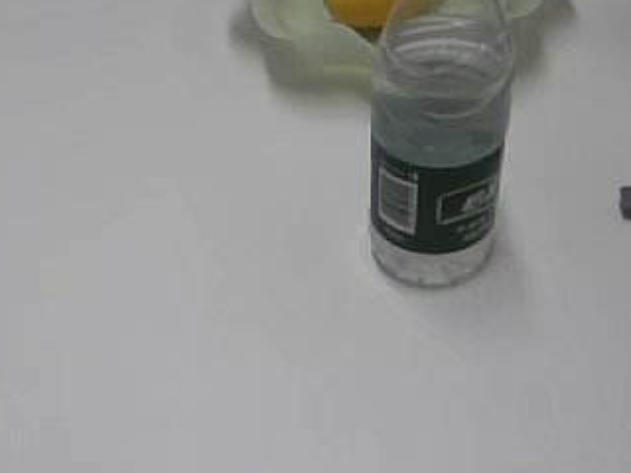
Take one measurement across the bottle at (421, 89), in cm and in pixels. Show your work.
Physical size ≈ 5.3 cm
Opposite edges: (373, 87), (509, 93)
Size in the image = √((509 - 373)² + (93 - 87)²) = 136 px
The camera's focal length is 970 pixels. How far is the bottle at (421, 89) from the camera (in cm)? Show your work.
Distance = focal length × physical size / size in the image = 970 × 5.3 / 136 = 37.8 cm
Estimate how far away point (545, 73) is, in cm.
55.5
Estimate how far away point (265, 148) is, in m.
0.530
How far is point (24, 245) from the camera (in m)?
0.493
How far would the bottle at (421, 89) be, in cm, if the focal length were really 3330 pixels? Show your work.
Distance = focal length × physical size / size in the image = 3330 × 5.3 / 136 = 129.8 cm
